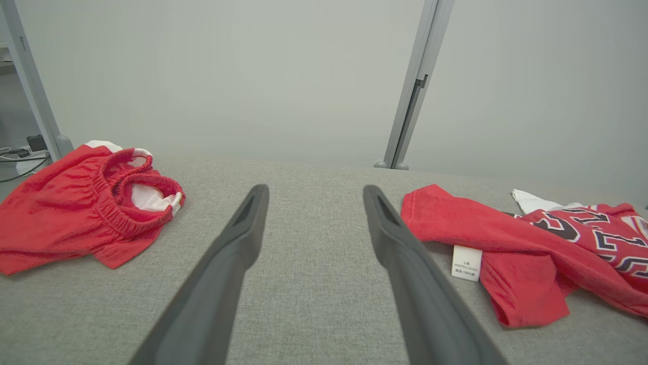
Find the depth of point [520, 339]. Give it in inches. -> approx. 7.8 in
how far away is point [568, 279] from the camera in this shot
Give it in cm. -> approx. 23.0 cm
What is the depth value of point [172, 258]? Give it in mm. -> approx. 232 mm
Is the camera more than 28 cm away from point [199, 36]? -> yes
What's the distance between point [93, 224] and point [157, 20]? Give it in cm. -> approx. 57.0 cm
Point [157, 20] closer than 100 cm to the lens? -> yes
